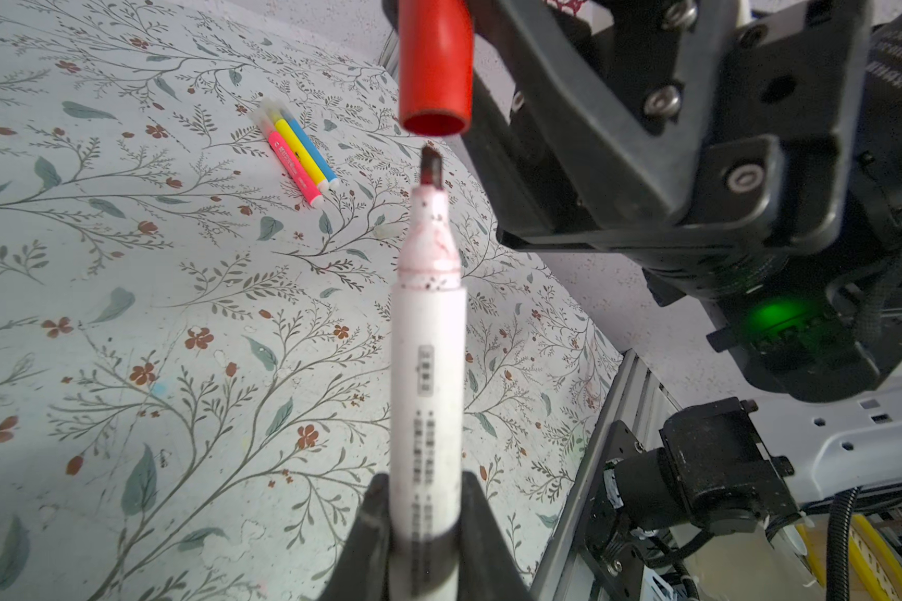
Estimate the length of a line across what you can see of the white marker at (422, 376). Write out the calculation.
True span ≈ 1.4 cm
Edges: (390, 376), (463, 377)
Span in pixels = √((463 − 390)² + (377 − 376)²) = 73 px
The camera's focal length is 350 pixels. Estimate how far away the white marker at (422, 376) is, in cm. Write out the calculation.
Distance = focal length × true span ÷ span in pixels = 350 × 1.4 ÷ 73 = 6.7 cm
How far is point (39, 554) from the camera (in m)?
0.15
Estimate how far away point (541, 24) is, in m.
0.07
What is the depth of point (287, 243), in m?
0.33
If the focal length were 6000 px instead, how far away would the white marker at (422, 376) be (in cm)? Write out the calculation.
Distance = focal length × true span ÷ span in pixels = 6000 × 1.4 ÷ 73 = 115.1 cm
